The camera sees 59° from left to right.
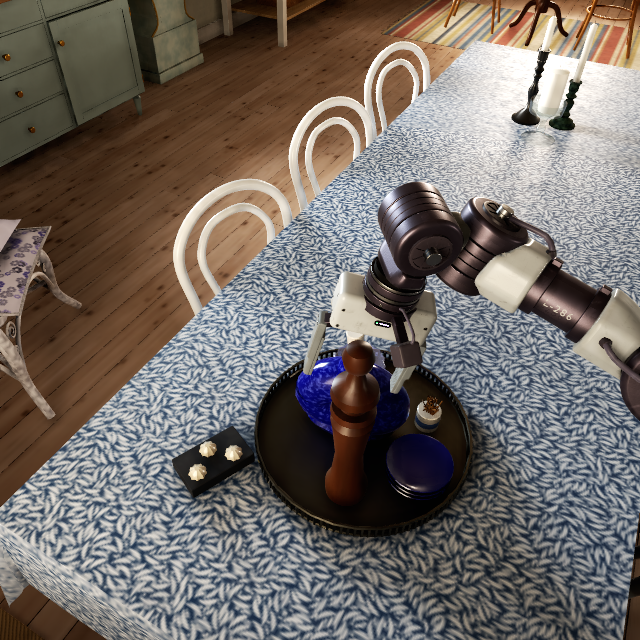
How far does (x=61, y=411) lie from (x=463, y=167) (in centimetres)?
153.5

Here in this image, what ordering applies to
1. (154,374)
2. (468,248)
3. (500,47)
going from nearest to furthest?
(468,248) < (154,374) < (500,47)

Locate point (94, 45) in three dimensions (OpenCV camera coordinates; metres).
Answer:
(-1.216, -1.480, 3.057)

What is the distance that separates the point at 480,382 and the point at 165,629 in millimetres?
672

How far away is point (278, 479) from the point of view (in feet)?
3.011

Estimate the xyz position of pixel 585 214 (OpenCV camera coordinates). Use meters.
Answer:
(0.703, -0.279, 1.502)

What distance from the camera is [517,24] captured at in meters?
5.055

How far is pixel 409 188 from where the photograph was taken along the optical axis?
55.3 cm

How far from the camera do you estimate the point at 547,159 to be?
5.623 feet

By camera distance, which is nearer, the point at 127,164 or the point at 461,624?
the point at 461,624

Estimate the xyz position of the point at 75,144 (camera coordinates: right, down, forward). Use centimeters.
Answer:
(-142.4, -102.2, 330.1)

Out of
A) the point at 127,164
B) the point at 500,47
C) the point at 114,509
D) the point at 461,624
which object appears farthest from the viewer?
the point at 127,164

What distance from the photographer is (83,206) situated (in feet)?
9.314

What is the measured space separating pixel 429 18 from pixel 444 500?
527.1cm

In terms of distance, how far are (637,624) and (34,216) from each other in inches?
113.40

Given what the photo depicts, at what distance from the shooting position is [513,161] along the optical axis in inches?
66.95

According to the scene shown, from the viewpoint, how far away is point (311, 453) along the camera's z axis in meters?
0.954

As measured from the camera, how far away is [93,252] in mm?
2573

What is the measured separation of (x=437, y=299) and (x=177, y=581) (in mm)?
762

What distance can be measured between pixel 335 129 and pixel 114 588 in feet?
10.335

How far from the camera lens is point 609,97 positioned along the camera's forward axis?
6.750ft

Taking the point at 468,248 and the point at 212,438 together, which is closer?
the point at 468,248

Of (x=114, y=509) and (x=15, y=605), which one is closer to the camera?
(x=114, y=509)
